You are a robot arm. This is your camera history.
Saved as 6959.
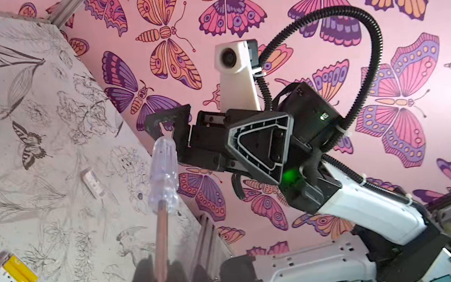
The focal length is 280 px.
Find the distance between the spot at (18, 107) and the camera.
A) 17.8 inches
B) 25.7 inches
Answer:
A)
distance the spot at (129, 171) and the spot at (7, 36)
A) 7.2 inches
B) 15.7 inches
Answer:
B)
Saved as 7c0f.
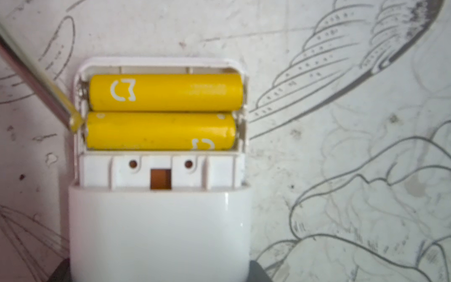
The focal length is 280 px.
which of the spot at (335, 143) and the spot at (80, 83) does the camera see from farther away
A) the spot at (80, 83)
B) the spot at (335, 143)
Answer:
B)
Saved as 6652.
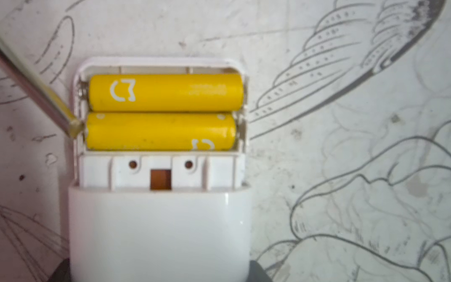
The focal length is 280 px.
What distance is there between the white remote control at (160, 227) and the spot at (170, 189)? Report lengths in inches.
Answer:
0.4 inches
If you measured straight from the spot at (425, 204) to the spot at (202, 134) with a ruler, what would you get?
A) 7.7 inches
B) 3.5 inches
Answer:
B)
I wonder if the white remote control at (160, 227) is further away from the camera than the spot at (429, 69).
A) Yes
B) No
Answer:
B)
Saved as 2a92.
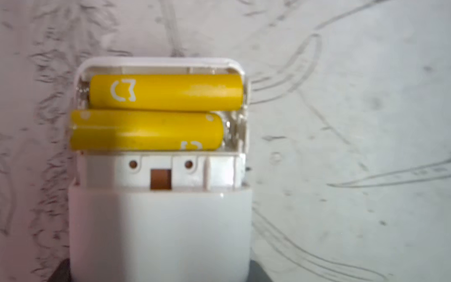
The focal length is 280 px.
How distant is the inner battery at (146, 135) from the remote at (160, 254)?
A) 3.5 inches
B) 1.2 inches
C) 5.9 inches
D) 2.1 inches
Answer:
B)
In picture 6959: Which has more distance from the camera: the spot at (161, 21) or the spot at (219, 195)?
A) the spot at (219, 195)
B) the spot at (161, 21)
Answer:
A)
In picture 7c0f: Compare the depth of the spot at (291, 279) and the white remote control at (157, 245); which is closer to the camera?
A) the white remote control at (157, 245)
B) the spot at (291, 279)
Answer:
A)
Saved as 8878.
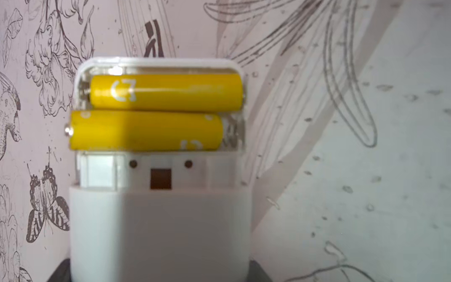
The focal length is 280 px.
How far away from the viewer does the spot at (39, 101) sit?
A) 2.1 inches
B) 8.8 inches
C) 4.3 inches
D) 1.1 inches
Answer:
B)
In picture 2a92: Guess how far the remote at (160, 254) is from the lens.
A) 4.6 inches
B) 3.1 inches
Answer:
B)
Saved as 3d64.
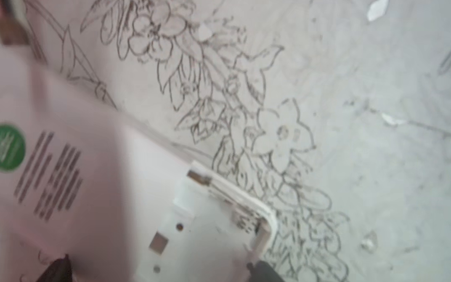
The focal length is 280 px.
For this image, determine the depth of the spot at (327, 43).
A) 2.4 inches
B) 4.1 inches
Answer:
B)
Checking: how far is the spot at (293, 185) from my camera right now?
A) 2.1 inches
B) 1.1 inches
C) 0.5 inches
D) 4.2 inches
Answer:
D)
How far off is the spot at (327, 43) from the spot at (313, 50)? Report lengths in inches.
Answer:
0.2 inches
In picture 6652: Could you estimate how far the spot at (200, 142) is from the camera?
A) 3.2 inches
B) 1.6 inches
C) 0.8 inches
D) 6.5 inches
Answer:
A)
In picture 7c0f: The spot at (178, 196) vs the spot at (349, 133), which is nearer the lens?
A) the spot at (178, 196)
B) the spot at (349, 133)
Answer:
A)
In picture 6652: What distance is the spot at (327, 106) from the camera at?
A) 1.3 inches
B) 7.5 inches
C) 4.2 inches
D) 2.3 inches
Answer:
C)
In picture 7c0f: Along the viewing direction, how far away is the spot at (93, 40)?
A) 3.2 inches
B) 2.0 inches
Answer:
A)
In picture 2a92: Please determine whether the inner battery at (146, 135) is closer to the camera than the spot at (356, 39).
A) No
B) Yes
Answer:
B)
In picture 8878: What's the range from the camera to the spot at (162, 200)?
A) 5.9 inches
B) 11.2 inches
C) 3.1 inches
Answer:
C)
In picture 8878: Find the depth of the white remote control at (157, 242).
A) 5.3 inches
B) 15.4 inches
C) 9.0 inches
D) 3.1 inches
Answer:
D)
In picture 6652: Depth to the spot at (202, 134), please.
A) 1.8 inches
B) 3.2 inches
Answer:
B)
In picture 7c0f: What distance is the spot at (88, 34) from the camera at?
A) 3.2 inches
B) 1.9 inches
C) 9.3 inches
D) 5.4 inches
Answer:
A)
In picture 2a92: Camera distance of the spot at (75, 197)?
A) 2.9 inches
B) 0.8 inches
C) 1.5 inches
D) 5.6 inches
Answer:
A)
